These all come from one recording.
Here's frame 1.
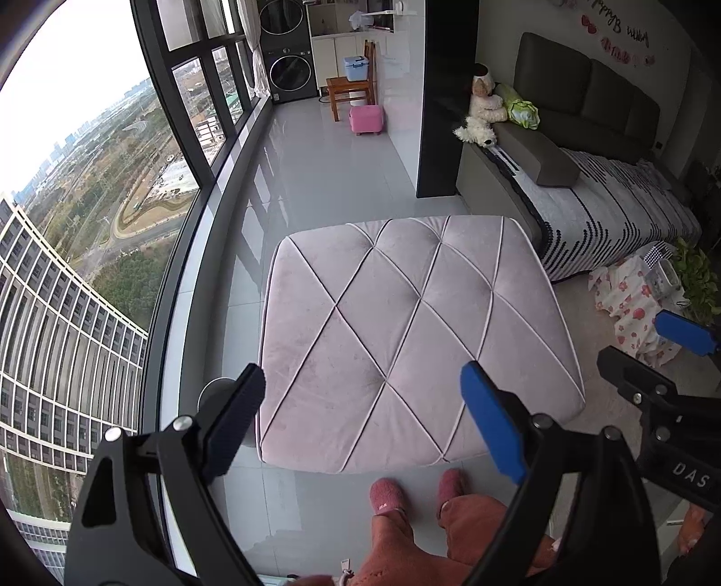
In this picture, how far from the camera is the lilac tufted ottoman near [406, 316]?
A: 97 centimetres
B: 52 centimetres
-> B
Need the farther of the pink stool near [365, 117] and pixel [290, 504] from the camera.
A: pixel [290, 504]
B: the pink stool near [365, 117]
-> B
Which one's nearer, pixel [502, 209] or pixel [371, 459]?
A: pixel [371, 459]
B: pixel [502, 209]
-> A
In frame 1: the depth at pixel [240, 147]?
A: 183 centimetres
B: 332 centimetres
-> A
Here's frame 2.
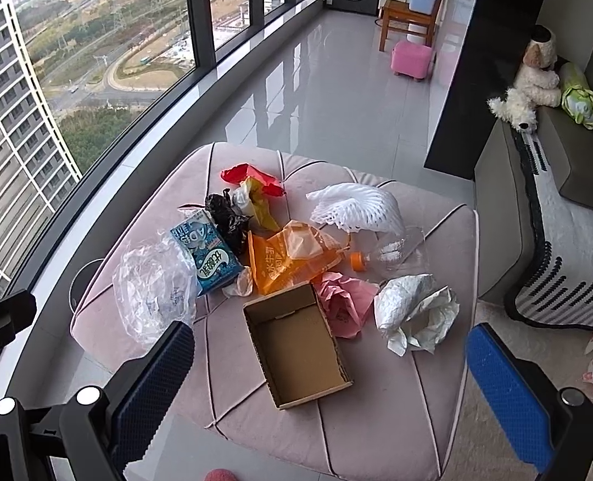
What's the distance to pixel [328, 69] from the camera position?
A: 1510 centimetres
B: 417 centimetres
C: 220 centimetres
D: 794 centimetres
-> C
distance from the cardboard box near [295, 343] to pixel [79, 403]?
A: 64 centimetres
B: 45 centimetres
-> B
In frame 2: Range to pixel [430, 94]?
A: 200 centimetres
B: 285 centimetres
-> A
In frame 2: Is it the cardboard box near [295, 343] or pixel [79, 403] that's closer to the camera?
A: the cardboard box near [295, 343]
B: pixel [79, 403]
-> B
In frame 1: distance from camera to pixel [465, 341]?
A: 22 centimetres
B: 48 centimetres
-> B
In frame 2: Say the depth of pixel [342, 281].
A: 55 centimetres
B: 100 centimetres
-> A
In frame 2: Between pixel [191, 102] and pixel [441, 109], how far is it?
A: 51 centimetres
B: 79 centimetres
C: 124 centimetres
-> C
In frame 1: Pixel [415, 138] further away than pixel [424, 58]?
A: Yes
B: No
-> A
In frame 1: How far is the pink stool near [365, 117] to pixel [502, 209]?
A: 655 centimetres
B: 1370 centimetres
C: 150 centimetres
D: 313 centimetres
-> C
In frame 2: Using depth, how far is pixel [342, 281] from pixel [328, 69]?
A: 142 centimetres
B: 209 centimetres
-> B
